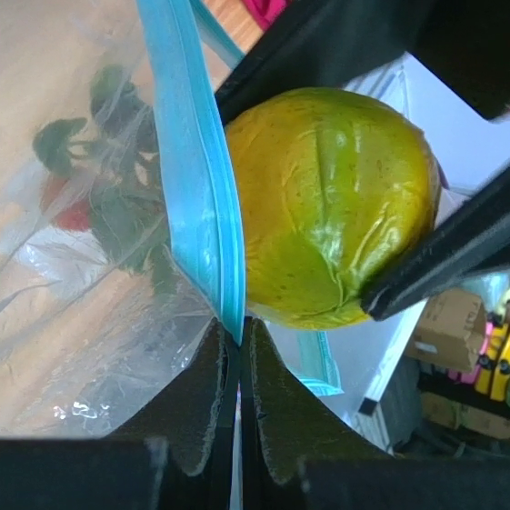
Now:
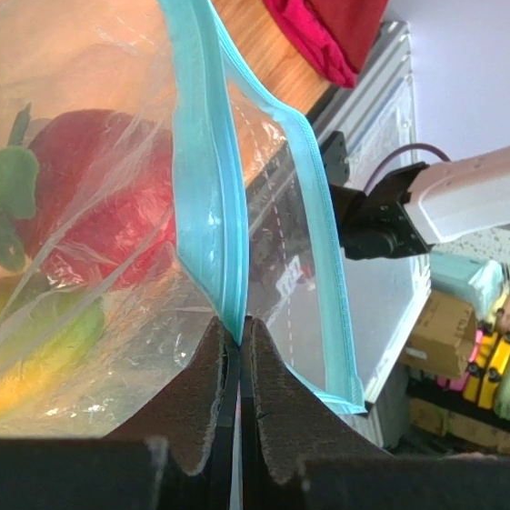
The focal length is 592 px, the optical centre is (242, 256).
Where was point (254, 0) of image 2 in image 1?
[235, 4]
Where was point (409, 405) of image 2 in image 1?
[421, 399]
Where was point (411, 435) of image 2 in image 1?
[423, 430]
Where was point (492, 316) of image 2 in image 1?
[501, 308]
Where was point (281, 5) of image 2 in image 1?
[263, 8]
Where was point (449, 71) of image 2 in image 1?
hidden
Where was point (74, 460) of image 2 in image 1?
on the gripper
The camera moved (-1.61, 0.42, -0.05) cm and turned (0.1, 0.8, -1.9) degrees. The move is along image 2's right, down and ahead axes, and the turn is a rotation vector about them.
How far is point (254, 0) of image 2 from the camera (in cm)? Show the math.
In image 1: (235, 4)
Lens distortion: small
Without the rotation = (235, 4) rotated by (-0.1, -0.8, 1.9) degrees = (235, 5)
Shift in x = 235 - 254 = -19 px
Pixels from centre = 235 - 242 = -7 px
Depth = (focal length * move right - pixels from centre * move ahead) / shift = (592 * (-1.61) - (-7) * (-0.05)) / (-19) = (-953.12 - 0.35) / (-19) = -953.47 / (-19) = 50.2 cm
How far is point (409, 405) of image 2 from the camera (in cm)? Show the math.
In image 1: (421, 399)
Lens distortion: small
Without the rotation = (421, 399) rotated by (-0.1, -0.8, 1.9) degrees = (407, 405)
Shift in x = 407 - 409 = -2 px, too small to triangulate
Depth by eye ~ 423.0 cm
